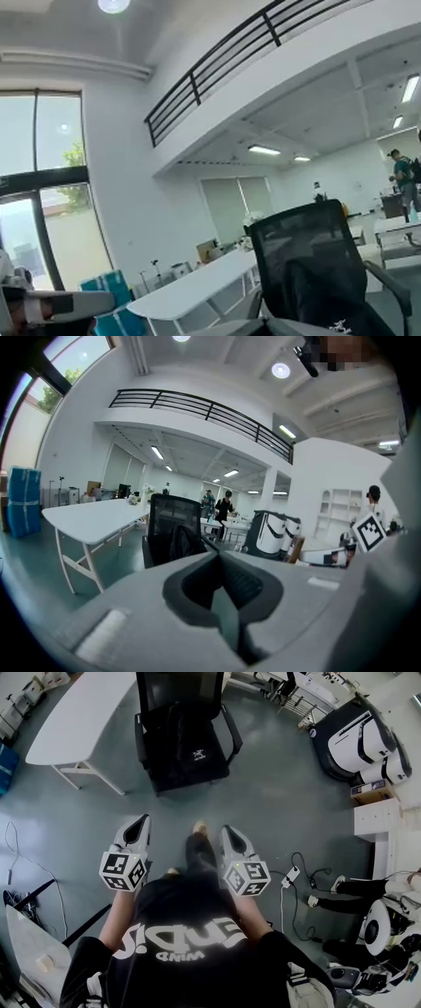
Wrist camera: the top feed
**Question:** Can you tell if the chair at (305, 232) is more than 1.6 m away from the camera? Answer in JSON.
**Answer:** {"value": false}

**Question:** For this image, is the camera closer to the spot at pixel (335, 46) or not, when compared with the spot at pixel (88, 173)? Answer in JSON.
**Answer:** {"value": true}

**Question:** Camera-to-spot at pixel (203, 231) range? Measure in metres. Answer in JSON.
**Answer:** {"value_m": 4.50}

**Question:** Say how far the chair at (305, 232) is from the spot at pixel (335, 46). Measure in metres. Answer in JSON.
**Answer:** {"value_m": 2.03}

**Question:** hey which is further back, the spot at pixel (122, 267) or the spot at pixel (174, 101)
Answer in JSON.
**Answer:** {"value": "spot at pixel (174, 101)"}

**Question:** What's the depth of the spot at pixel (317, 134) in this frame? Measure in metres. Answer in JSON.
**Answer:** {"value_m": 4.69}

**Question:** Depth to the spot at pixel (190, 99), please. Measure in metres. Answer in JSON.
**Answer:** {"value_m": 3.61}

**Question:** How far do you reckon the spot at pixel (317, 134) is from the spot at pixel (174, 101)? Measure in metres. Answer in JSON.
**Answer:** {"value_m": 3.46}

